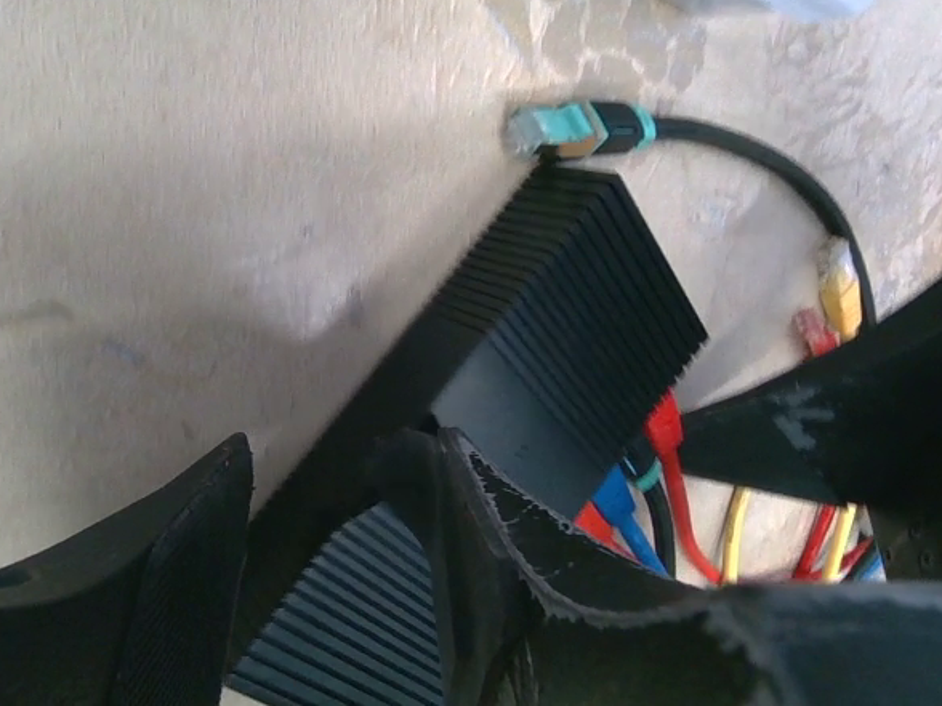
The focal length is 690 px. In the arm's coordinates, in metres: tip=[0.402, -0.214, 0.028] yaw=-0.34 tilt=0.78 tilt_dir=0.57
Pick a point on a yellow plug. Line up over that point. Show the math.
Yellow plug: at (841, 306)
Spot straight below the gripper: (311, 415)
Offset right in the picture ≈ 0.243 m
Offset up in the picture ≈ 0.001 m
Picture right, in the arm's axes = (cos(yaw), sin(yaw)) = (cos(-0.34), sin(-0.34)) = (0.943, -0.333)
Picture up, in the arm's axes = (-sin(yaw), cos(yaw)) = (0.333, 0.943)
Move = offset right × picture right + offset up × picture up = 0.243 × (0.943, -0.333) + 0.001 × (0.333, 0.943) = (0.229, -0.080) m
Goal = tip + move = (0.402, -0.214) + (0.229, -0.080) = (0.631, -0.294) m
Length of the move = √(0.229² + (-0.080)²) = 0.243 m
Lined up before moving (within 0.02 m)? 0.243 ≥ 0.02, so no
